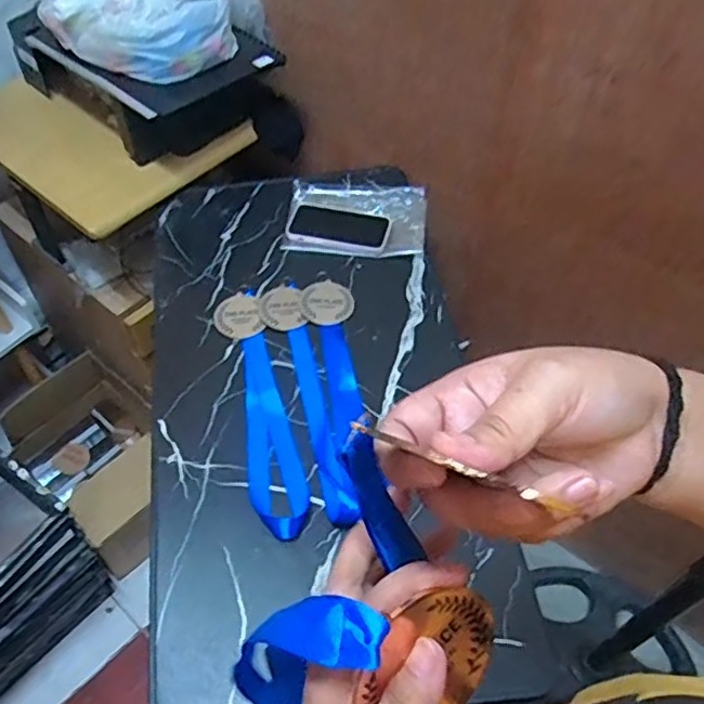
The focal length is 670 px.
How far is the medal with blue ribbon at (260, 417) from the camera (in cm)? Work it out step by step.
Opposite edges: (225, 299), (292, 540)
Real size ≈ 31.0 cm
Apparent size = √((292 − 225)² + (540 − 299)²) = 250 px
Distance from the camera = focal length × real size ÷ apparent size = 670 × 31.0 ÷ 250 = 83.1 cm
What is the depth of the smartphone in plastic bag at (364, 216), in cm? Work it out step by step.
Opposite edges: (287, 218), (426, 223)
Real size ≈ 20.7 cm
Apparent size = √((426 − 287)² + (223 − 218)²) = 139 px
Distance from the camera = focal length × real size ÷ apparent size = 670 × 20.7 ÷ 139 = 99.8 cm
